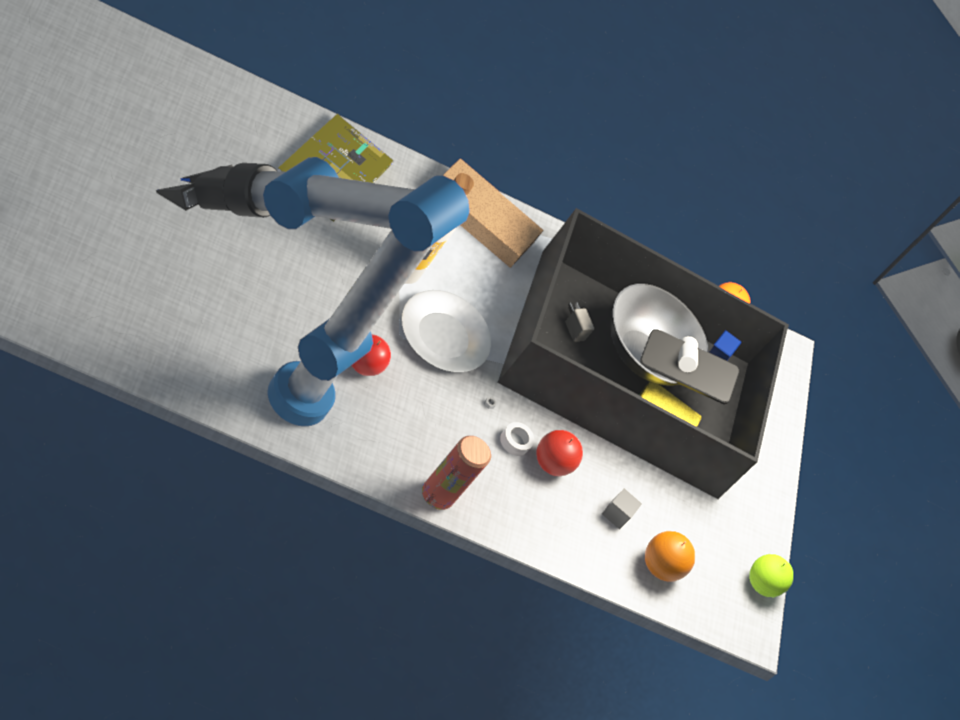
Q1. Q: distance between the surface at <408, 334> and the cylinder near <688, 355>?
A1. Around 0.44 metres.

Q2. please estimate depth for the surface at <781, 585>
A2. Around 3.21 metres.

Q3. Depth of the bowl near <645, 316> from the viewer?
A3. Around 3.40 metres.

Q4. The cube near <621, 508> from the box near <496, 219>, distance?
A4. Around 0.53 metres.

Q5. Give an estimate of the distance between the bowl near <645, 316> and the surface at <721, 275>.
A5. Around 1.54 metres.

